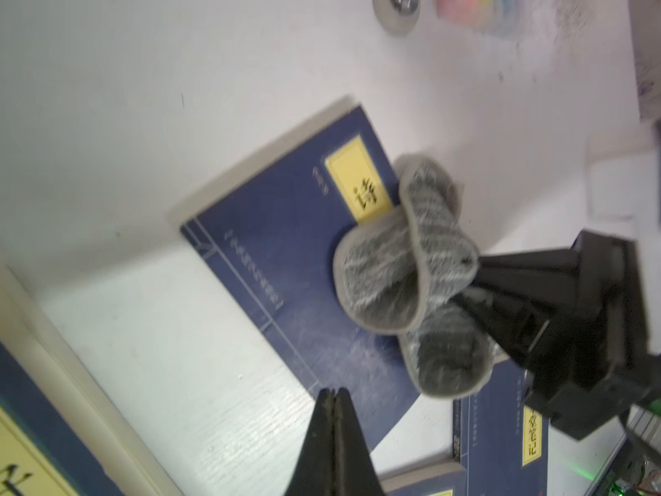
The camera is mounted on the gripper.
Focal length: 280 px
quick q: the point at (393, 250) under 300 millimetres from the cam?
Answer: Yep.
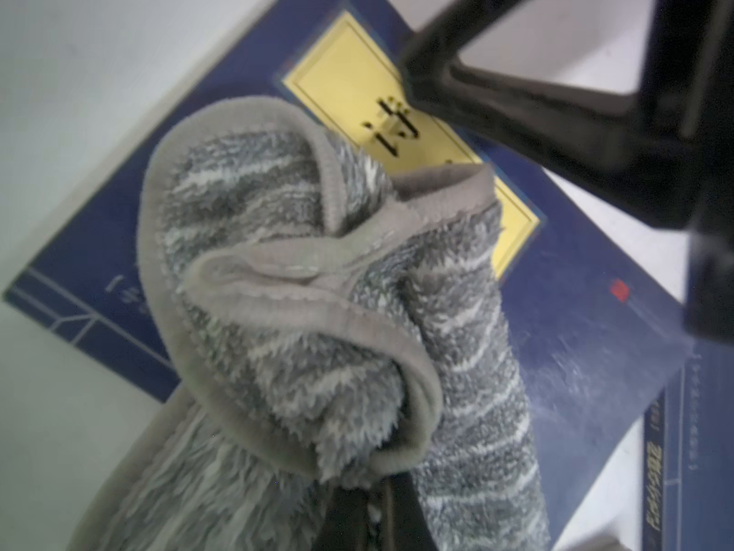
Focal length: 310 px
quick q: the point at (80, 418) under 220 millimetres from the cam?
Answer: Yep.
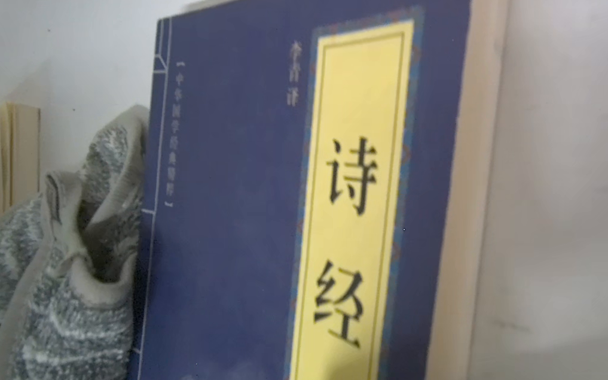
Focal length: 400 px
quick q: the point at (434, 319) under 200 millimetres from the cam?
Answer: Yep.
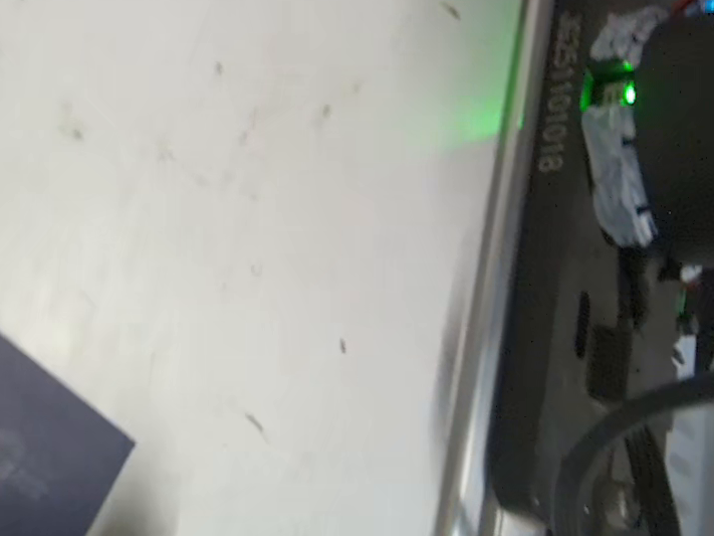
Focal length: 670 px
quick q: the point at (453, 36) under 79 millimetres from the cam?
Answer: Nope.
